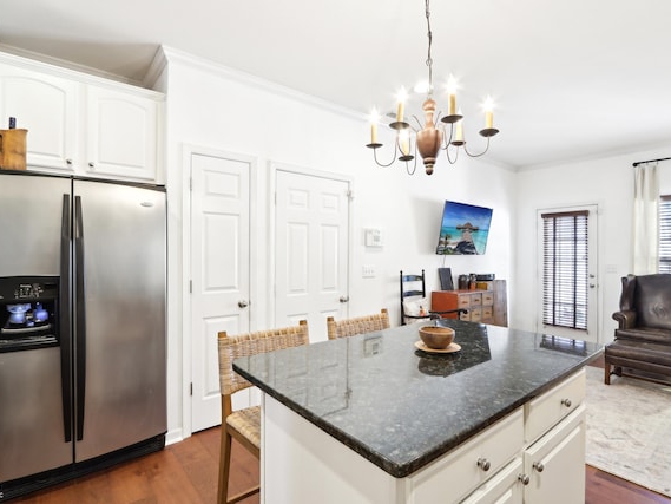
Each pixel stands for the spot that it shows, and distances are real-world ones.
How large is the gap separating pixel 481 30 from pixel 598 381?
11.8 ft

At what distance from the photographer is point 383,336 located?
1964mm

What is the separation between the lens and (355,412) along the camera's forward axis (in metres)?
1.04

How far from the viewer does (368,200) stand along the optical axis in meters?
3.87

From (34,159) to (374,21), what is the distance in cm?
224

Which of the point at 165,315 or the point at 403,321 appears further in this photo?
the point at 403,321

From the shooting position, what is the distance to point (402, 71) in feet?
9.38

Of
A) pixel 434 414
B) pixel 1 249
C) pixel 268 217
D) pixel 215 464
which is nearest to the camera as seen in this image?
pixel 434 414

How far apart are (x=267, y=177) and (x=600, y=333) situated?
5.02 meters

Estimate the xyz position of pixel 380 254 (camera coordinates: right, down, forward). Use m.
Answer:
(0.49, 0.03, 3.98)

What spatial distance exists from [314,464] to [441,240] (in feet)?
12.6

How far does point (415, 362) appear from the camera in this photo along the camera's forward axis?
4.93 ft

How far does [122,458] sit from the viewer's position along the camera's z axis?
2.33 m

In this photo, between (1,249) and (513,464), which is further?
(1,249)

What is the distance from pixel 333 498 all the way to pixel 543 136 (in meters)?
4.72

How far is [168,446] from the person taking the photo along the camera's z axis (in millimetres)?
2561

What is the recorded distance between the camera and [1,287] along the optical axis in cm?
197

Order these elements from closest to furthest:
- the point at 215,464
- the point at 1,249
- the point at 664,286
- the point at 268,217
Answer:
the point at 1,249 < the point at 215,464 < the point at 268,217 < the point at 664,286

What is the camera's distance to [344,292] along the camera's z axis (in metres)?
3.62

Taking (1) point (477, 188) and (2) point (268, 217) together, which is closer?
(2) point (268, 217)

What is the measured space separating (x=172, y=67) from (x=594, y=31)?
2.88m

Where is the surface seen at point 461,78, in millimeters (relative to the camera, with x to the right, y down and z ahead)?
(1027, -1408, 2945)

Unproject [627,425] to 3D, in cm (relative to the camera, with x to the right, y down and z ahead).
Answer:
(227, 134, 278)
